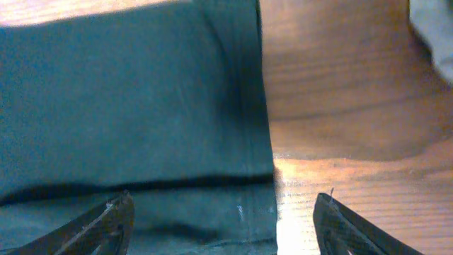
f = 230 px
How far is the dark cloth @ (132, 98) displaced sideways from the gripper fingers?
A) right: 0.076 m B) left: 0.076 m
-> B
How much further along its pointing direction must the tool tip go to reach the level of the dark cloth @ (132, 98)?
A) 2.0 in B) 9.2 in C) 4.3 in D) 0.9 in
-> C
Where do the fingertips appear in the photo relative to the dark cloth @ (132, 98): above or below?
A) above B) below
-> B
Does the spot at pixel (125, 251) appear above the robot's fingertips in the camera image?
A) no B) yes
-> A
